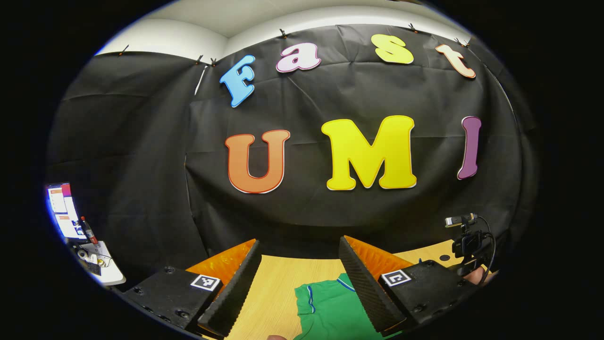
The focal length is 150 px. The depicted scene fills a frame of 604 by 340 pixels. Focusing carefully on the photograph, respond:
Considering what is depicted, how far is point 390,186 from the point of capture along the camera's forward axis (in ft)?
1.420

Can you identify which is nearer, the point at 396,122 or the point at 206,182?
the point at 396,122

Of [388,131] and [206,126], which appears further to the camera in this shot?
[206,126]

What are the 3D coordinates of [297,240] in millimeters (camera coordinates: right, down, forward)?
(-20, 289, 517)

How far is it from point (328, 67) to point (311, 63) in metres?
0.071

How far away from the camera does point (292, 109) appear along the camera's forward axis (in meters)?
0.484

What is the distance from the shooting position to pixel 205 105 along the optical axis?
0.572m

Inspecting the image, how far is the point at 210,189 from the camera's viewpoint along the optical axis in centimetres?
55.3

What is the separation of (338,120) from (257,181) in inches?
14.15

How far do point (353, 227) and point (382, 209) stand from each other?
0.125m

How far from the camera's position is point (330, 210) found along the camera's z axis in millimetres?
485

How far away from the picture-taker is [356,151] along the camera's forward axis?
17.54 inches

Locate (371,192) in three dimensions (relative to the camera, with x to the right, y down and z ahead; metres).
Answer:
(0.227, 0.075, 0.455)

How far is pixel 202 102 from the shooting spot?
574 mm

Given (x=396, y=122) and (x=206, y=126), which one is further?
(x=206, y=126)

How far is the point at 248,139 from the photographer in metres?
0.522

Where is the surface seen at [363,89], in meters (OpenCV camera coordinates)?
(0.207, -0.319, 0.412)

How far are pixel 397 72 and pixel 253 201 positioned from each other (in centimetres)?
78.7

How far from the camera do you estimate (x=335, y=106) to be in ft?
1.454

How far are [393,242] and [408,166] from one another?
338mm

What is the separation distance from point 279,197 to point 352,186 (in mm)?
248
